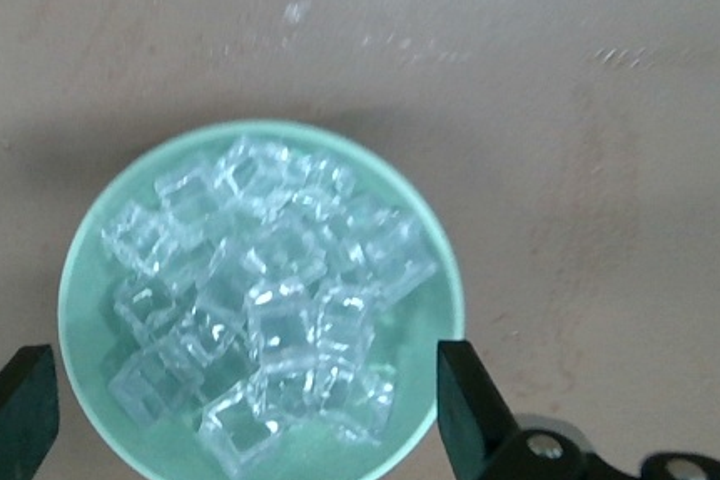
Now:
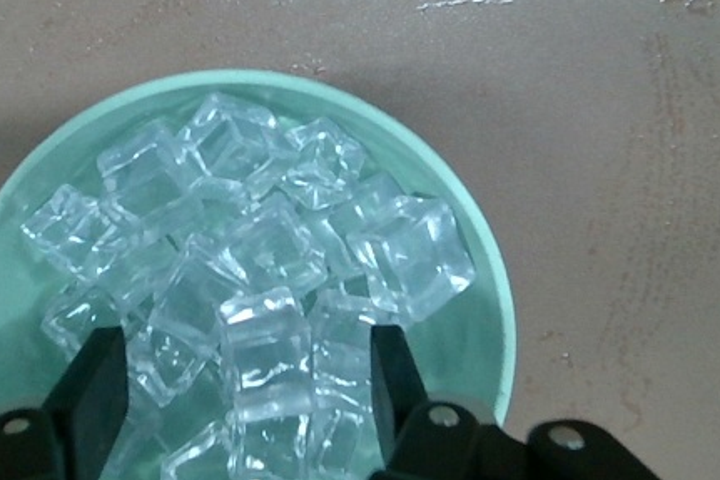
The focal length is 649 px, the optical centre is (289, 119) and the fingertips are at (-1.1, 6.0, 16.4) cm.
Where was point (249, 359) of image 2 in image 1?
[270, 328]
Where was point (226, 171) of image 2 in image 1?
[252, 192]
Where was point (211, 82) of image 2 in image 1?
[240, 129]
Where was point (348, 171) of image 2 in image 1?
[342, 191]
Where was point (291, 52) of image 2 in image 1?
[299, 97]
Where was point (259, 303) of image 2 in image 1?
[276, 289]
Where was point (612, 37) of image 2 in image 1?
[547, 86]
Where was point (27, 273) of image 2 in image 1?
[102, 268]
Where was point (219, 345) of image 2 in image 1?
[247, 321]
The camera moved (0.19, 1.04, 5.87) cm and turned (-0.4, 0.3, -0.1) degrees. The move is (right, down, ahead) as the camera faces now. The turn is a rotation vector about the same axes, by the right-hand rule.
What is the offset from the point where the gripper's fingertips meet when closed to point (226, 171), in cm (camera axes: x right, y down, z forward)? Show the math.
Same point in image 1: (252, 192)
Lens distortion: small
Corrected for the turn = (252, 192) rotated by (0.4, -0.3, 0.1) degrees = (248, 187)
Parallax in x = 248 - 226 = 22 px
Pixels from centre = 248 - 289 = -41 px
Depth = (focal length * move right - pixels from centre * move ahead) / parallax = (649 * 0.19 - (-41) * 5.87) / 22 = (123.31 - (-240.67)) / 22 = 363.98 / 22 = 16.5 cm
Right of the camera = (x - centre x) * depth / focal length = (226 - 289) * 16.5 / 649 = -1.6 cm
Down from the camera = (y - centre y) * depth / focal length = (171 - 119) * 16.5 / 649 = 1.3 cm
From the fingertips = (right, down, depth) - fingertips = (-1.6, 1.3, 16.5) - (-1.1, 6.0, 16.4) = (-0.5, -4.7, 0.1) cm
Is that point where the fingertips would close? no
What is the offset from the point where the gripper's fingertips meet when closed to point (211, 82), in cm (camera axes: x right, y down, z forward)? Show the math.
Same point in image 1: (240, 129)
Lens distortion: small
Corrected for the turn = (240, 129) rotated by (0.4, -0.3, 0.1) degrees = (237, 124)
Parallax in y = 124 - 82 = 42 px
Pixels from centre = 124 - 119 = 5 px
Depth = (focal length * move down - pixels from centre * move ahead) / parallax = (649 * 1.04 - 5 * 5.87) / 42 = (674.96 - 29.35) / 42 = 645.61 / 42 = 15.4 cm
Right of the camera = (x - centre x) * depth / focal length = (211 - 289) * 15.4 / 649 = -1.9 cm
Down from the camera = (y - centre y) * depth / focal length = (82 - 119) * 15.4 / 649 = -0.9 cm
From the fingertips = (right, down, depth) - fingertips = (-1.9, -0.9, 15.4) - (-1.1, 6.0, 16.4) = (-0.8, -6.9, -1.0) cm
Is that point where the fingertips would close? no
